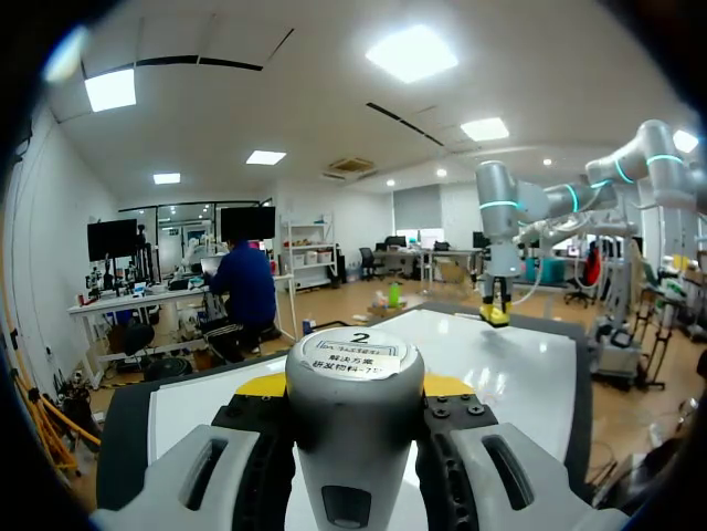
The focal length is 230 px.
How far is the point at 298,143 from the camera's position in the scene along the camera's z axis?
123.00 inches

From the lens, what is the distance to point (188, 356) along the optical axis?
184.1 centimetres

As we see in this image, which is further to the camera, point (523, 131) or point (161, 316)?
point (161, 316)

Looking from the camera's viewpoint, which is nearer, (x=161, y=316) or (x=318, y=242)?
(x=161, y=316)

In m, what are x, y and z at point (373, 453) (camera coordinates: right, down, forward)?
(0.005, 0.064, 0.066)

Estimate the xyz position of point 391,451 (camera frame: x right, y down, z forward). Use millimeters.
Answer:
(12, 67, 69)

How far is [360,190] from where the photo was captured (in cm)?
592.3

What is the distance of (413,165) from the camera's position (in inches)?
169.36

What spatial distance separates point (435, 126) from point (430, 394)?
3.466 m

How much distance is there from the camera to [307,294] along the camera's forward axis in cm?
465.0

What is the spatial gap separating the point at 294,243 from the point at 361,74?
380.0 cm

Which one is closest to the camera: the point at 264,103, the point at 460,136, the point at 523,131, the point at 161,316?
the point at 264,103

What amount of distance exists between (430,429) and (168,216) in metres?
6.389

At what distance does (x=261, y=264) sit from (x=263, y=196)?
14.641 feet

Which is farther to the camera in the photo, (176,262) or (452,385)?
(176,262)

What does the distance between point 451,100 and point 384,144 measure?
5.156 feet

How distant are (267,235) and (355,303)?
201.4 cm

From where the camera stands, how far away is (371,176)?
502.3 cm

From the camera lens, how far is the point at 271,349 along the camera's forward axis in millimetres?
2275

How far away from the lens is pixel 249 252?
1.613m

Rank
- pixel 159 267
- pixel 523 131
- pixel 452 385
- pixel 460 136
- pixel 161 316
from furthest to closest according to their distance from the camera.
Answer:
pixel 159 267 > pixel 161 316 > pixel 460 136 > pixel 523 131 > pixel 452 385

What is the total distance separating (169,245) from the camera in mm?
4234

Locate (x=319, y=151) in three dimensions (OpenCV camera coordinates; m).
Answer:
(-0.669, -2.082, 3.527)
